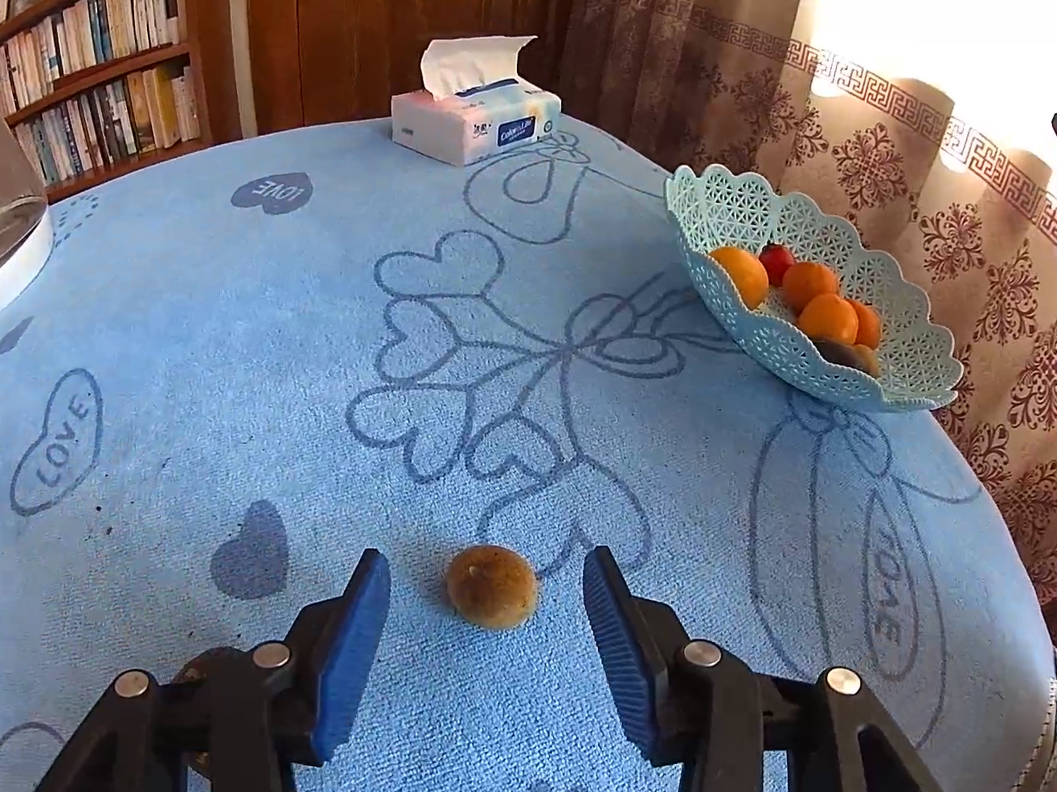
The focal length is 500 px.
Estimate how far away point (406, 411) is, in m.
0.199
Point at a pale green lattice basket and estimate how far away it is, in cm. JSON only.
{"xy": [725, 201], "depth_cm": 29.0}
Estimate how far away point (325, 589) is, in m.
0.151
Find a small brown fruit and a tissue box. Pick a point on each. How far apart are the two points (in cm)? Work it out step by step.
Small brown fruit: pixel (492, 586), depth ≈ 13.4 cm
Tissue box: pixel (476, 124), depth ≈ 33.0 cm
Offset in the image plane ≈ 28.1 cm
Depth offset = 33.0 - 13.4 = 19.6 cm
Total distance = √(offset in the image plane² + depth offset²) = √(28.1² + 19.6²) = 34.3 cm
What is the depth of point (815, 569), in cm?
16.7
